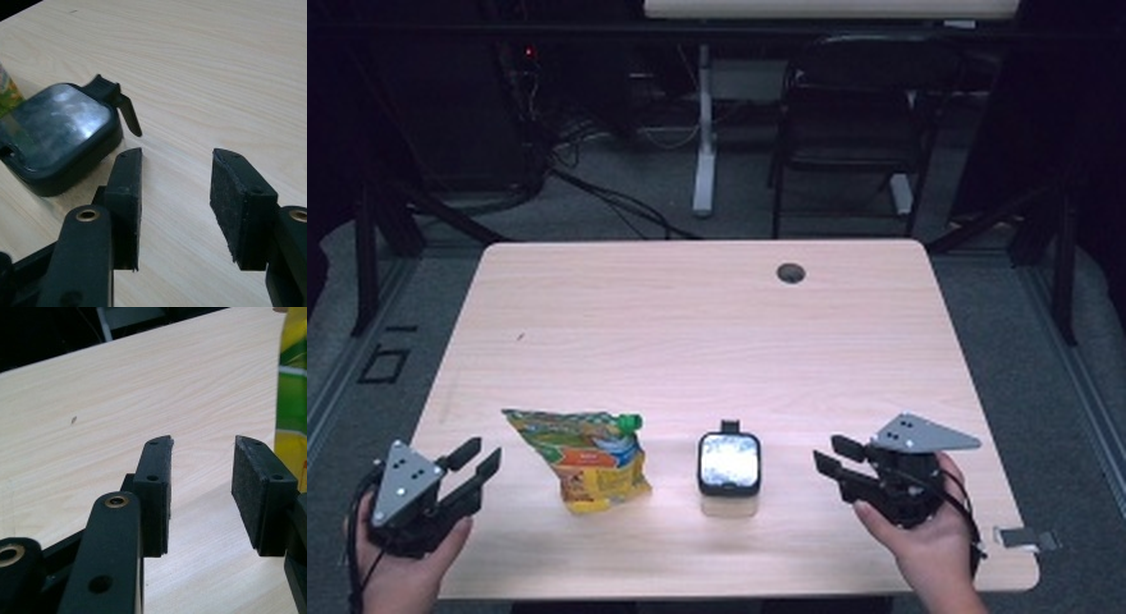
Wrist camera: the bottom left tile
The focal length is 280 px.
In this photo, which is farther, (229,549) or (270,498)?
(229,549)

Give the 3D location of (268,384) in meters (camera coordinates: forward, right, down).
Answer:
(0.343, 0.147, -0.098)

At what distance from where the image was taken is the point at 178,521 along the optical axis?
0.749ft

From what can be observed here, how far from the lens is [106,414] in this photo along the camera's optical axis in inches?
14.03

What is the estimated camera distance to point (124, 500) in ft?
0.244

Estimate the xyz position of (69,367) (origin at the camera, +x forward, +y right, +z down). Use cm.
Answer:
(47.4, -13.6, -15.3)

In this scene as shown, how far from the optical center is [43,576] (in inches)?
2.61

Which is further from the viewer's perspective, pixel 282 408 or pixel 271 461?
pixel 282 408

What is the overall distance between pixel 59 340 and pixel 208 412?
57.42 inches

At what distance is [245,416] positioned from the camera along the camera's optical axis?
0.306 m

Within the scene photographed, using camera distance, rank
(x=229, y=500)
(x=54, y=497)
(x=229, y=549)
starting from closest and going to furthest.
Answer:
(x=229, y=549), (x=229, y=500), (x=54, y=497)

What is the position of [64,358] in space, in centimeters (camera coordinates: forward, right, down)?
(50.4, -15.3, -17.8)

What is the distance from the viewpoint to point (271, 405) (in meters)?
0.311

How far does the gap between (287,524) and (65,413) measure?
1.128ft

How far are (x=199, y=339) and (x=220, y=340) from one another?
0.127ft

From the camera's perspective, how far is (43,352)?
5.322 feet

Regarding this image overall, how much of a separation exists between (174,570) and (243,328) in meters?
0.445

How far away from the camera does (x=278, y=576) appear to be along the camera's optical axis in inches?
7.12

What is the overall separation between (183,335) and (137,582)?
1.671ft

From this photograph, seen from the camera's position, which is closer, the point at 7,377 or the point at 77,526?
the point at 77,526

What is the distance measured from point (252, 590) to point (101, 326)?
5.608 ft

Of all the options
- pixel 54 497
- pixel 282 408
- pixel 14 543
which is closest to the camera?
pixel 14 543

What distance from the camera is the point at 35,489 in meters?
0.285
